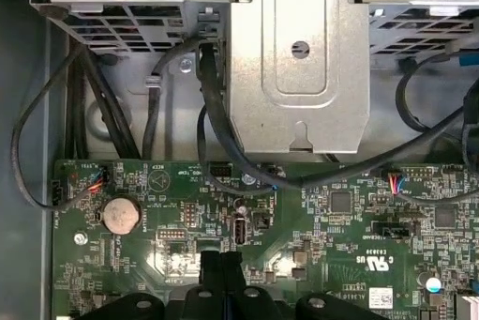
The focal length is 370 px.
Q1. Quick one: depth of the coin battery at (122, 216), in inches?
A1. 8.0 in

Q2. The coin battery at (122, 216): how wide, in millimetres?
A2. 20 mm

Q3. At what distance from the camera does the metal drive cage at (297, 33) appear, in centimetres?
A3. 12.9 cm

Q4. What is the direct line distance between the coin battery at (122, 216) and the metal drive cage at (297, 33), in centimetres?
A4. 13.4 cm

